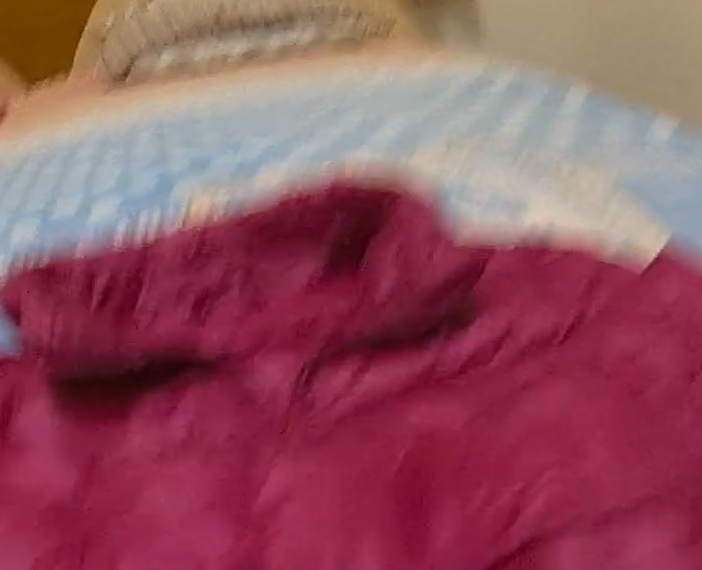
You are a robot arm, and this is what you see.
<question>What distance separates the spot at pixel x=425, y=133 from the camera? Use a full sentence.</question>
<answer>The distance between the camera and the spot at pixel x=425, y=133 comes out to 0.656 m.</answer>
<question>Determine whether the spot at pixel x=5, y=297 is positioned at a distance of less than 0.5 m from the camera. Answer yes or no.</question>
<answer>Yes</answer>
<question>ok so the spot at pixel x=390, y=355 and the spot at pixel x=204, y=28, which one is further away from the camera in this shot
Use a full sentence.</question>
<answer>Between the spot at pixel x=390, y=355 and the spot at pixel x=204, y=28, the greater distance from the camera belongs to the spot at pixel x=204, y=28.</answer>
